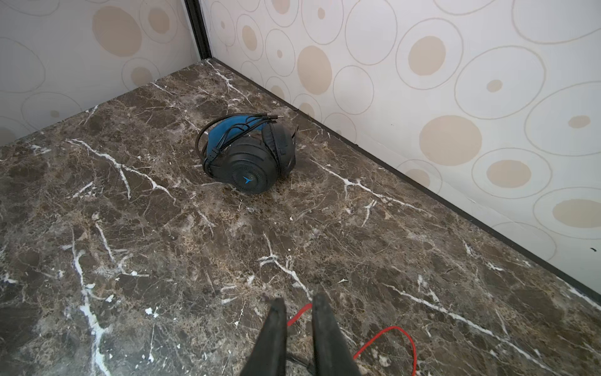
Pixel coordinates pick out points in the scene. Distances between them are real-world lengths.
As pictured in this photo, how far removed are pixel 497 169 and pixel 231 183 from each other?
0.495 m

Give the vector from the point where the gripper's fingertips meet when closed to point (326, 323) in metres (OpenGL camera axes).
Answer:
(0.010, 0.005, 0.020)

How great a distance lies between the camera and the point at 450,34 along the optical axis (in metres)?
0.326

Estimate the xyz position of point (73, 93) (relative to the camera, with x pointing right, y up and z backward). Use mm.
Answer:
(-578, 220, -538)

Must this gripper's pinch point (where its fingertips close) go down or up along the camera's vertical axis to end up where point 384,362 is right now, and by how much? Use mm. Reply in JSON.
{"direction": "down", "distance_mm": 183}

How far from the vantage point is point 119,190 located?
40.8cm

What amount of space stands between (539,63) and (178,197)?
60.3 centimetres

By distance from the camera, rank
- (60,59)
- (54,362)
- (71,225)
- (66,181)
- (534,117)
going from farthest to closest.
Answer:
(60,59), (66,181), (71,225), (534,117), (54,362)

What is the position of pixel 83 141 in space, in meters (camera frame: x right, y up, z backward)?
(-0.481, 0.091, -0.468)

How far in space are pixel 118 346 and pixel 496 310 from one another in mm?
571

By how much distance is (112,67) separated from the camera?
22.56 inches

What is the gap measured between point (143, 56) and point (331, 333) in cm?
82.0

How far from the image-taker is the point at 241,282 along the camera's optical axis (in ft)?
1.109

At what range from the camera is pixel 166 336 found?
0.964 feet

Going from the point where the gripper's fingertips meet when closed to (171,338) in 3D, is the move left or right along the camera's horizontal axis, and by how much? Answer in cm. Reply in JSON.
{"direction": "left", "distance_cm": 17.8}

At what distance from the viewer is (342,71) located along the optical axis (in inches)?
18.70

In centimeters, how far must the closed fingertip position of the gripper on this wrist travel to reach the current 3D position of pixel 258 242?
29.4

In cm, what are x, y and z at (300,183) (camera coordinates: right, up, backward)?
(0.1, 0.4, -45.2)

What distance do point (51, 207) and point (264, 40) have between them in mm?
564

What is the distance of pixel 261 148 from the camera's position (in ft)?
1.207

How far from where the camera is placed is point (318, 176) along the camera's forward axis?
1.529ft

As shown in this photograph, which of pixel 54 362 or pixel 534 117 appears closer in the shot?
pixel 54 362

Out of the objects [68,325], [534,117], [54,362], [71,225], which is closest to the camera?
[54,362]

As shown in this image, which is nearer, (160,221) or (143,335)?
(143,335)

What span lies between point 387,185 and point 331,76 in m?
0.269

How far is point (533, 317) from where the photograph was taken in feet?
1.127

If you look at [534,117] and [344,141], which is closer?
[534,117]
